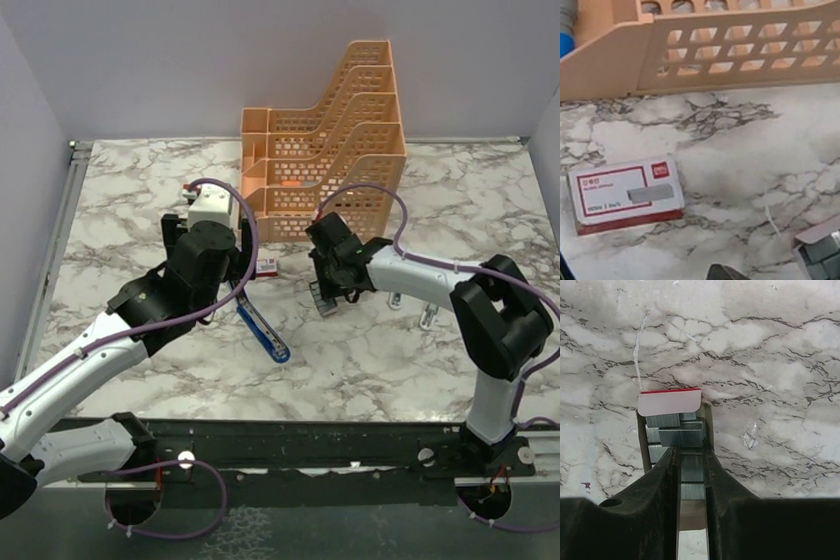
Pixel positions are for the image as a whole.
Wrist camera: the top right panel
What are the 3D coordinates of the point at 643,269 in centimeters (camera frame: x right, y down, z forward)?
(-3.6, 8.0, 38.7)

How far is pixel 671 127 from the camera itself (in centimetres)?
42.8

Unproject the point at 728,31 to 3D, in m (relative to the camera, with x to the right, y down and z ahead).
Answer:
(0.014, -0.063, 0.390)

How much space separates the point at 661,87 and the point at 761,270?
135 millimetres

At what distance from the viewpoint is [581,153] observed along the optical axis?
1.337 feet

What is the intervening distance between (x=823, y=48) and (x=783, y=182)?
0.286ft

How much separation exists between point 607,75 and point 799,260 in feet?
0.546

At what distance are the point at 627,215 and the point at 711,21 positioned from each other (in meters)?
0.123

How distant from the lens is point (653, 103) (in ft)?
1.419

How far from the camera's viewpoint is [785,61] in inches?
17.07

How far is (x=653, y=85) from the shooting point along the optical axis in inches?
16.65

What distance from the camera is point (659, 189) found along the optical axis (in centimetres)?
39.2

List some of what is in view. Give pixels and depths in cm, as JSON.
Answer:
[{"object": "small red-and-white cardboard box", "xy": [627, 197], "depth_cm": 38.6}]

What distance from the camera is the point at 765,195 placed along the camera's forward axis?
42.3 cm

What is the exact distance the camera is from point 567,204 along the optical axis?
1.287 feet
